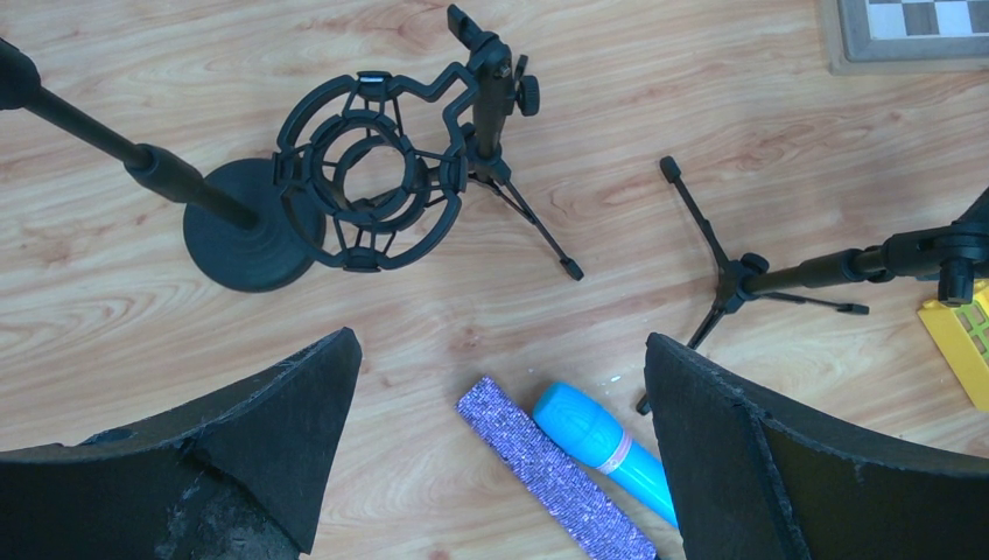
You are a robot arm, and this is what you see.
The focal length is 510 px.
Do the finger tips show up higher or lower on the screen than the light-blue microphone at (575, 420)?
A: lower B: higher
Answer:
B
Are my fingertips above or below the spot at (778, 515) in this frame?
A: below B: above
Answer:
B
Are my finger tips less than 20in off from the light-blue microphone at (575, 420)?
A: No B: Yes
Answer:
B
